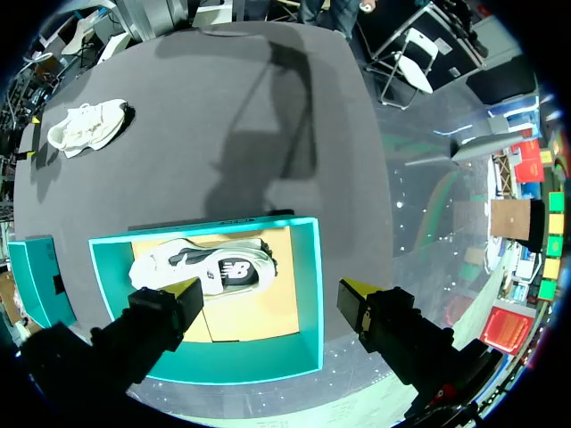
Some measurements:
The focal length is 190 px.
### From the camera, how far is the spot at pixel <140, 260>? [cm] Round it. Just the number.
28

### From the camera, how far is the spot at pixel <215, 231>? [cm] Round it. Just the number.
23

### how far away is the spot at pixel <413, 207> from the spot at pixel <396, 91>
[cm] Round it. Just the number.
119

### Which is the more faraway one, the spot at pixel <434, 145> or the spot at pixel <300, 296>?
spot at pixel <434, 145>

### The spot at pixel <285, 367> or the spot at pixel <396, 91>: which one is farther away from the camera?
spot at pixel <396, 91>

